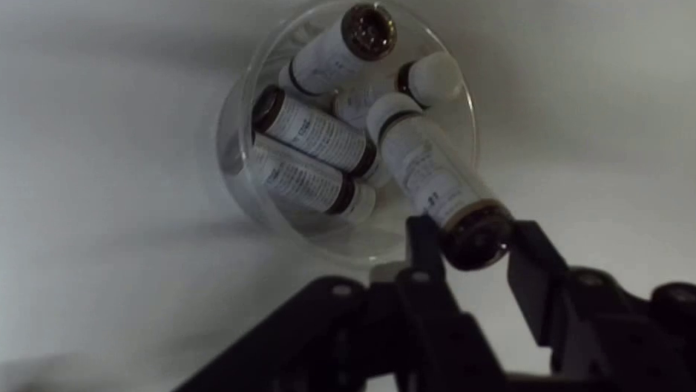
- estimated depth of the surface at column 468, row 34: 354 mm
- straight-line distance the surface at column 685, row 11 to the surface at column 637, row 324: 501 mm
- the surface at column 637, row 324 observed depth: 100 mm
